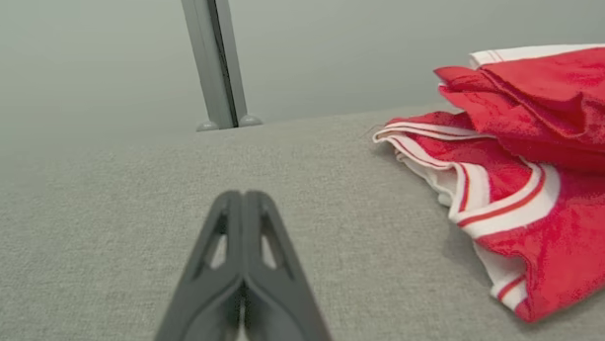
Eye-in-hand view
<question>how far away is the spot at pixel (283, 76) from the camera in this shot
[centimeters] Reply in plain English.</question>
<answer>Measured from the camera, the spot at pixel (283, 76) is 73.8 centimeters away.</answer>
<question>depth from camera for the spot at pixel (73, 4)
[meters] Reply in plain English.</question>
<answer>The spot at pixel (73, 4) sits 0.668 meters from the camera.</answer>
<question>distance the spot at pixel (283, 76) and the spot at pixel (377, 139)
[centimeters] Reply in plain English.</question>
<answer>The distance from the spot at pixel (283, 76) to the spot at pixel (377, 139) is 38.7 centimeters.</answer>
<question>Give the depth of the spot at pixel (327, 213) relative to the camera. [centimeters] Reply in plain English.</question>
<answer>The z-distance from the camera to the spot at pixel (327, 213) is 32.1 centimeters.</answer>
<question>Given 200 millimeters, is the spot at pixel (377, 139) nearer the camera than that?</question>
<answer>No.</answer>
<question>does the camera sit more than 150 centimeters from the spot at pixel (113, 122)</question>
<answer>No.</answer>
